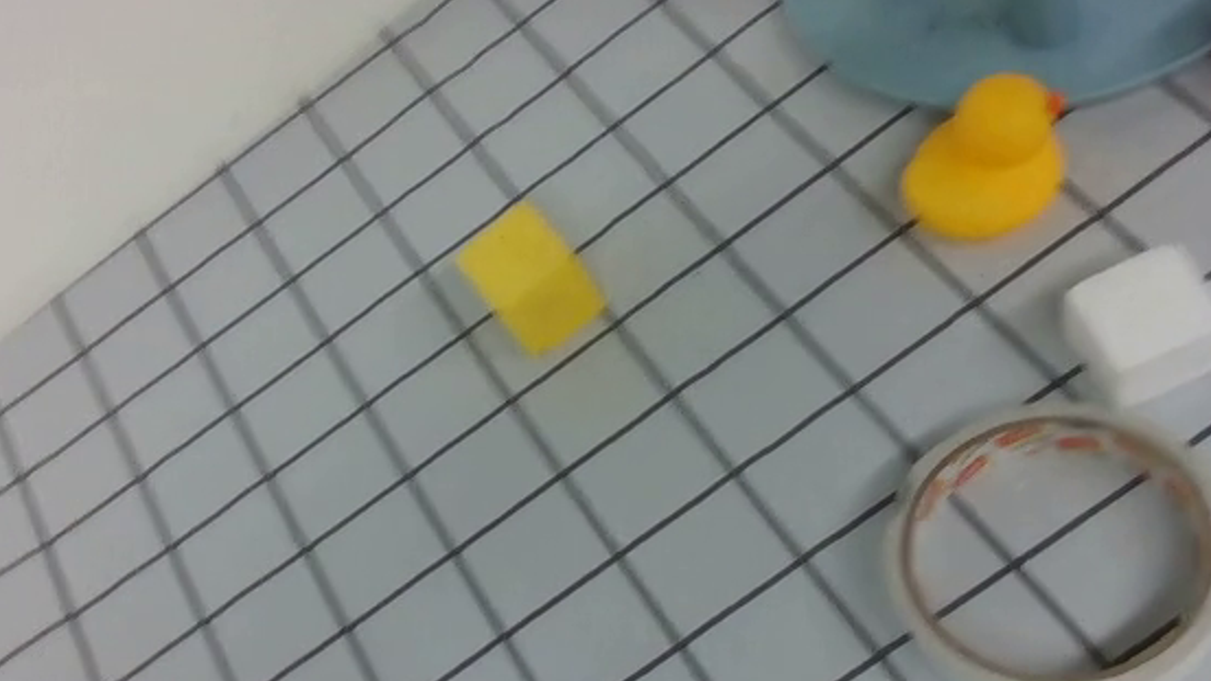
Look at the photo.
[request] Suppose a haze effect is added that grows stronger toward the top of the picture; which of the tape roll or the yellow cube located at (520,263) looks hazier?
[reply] the yellow cube
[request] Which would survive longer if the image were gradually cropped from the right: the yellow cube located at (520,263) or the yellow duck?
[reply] the yellow cube
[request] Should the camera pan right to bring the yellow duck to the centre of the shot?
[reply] yes
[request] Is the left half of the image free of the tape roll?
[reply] yes
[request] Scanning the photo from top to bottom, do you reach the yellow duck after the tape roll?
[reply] no
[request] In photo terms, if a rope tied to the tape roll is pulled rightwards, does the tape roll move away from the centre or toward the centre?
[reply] away from the centre
